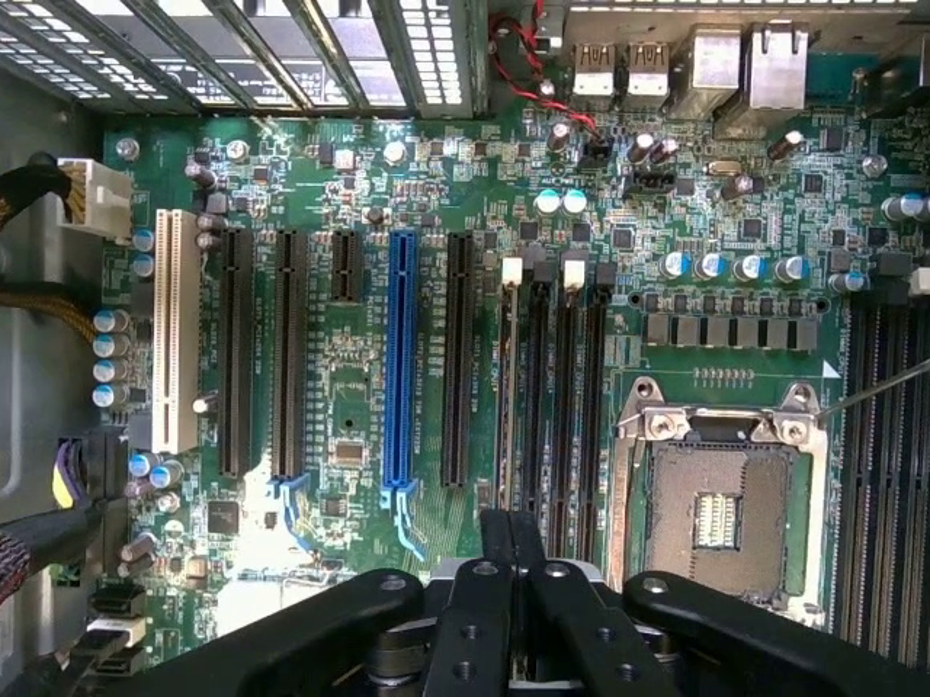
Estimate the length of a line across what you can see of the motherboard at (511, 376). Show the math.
True span: about 26.9 cm
Endpoints: (102, 391), (848, 364)
Span in pixels = sqrt((848 - 102)^2 + (391 - 364)^2) = 746 px
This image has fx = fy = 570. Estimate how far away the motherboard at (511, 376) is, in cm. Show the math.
Distance = focal length * true span / span in pixels = 570 * 26.9 / 746 = 20.6 cm
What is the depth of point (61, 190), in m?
0.169
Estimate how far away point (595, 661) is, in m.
0.077
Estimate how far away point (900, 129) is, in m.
0.200
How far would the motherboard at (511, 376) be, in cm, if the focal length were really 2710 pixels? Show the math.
Distance = focal length * true span / span in pixels = 2710 * 26.9 / 746 = 97.7 cm
